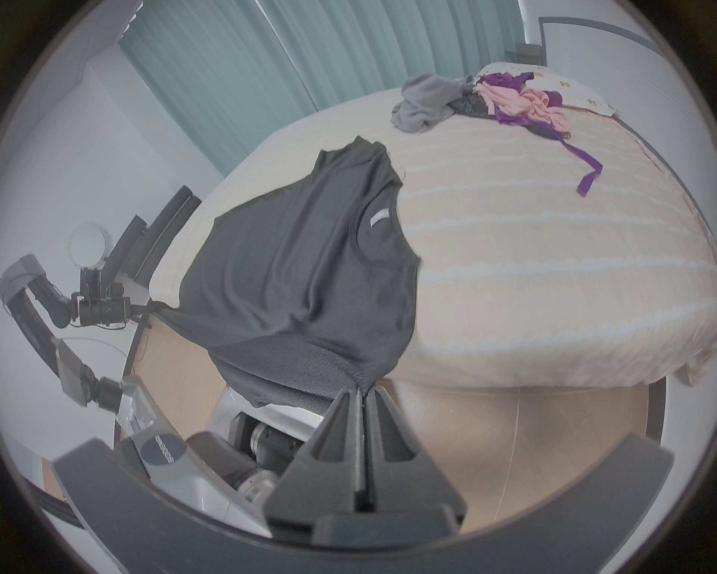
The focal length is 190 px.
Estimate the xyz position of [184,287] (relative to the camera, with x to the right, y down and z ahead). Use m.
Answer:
(-0.452, 0.002, 0.399)

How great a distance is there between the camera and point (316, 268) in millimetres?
251

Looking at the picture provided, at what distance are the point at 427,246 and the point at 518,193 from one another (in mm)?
168

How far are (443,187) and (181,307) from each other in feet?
1.957

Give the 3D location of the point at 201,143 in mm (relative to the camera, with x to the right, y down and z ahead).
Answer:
(-1894, -1732, 1591)

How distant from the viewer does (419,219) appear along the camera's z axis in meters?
0.247

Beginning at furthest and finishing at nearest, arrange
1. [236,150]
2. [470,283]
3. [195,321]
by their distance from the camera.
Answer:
[236,150] → [195,321] → [470,283]

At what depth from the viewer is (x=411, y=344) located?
190 millimetres

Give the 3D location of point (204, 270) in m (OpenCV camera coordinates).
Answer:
(-0.374, -0.040, 0.395)

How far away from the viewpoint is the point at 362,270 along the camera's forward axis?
0.235m

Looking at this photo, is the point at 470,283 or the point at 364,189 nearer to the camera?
the point at 470,283

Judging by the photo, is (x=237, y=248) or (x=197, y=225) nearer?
(x=237, y=248)

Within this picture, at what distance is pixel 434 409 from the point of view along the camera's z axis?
459 mm

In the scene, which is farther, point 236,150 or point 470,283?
point 236,150

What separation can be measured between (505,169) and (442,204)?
0.144 meters

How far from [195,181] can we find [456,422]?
3077mm

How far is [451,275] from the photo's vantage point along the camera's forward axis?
0.634 ft

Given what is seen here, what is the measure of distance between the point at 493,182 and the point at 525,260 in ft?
0.486

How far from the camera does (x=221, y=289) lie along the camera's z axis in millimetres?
320

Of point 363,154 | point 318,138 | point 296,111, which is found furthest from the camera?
point 296,111

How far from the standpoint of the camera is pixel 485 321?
16.3 cm

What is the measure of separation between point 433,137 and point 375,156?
5.88 inches

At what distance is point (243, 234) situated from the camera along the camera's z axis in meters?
0.411
